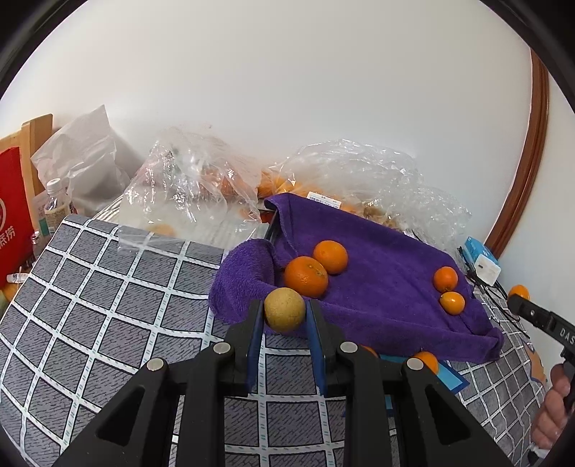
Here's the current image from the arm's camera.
1. Should someone behind the camera, looking the same way, grab the purple towel at (384, 304) with their left or right hand if they want to reach across their body?
left
2. A puck slides from the purple towel at (384, 304) horizontally toward the left border of the image. Will it go over the image's central vertical line?
yes
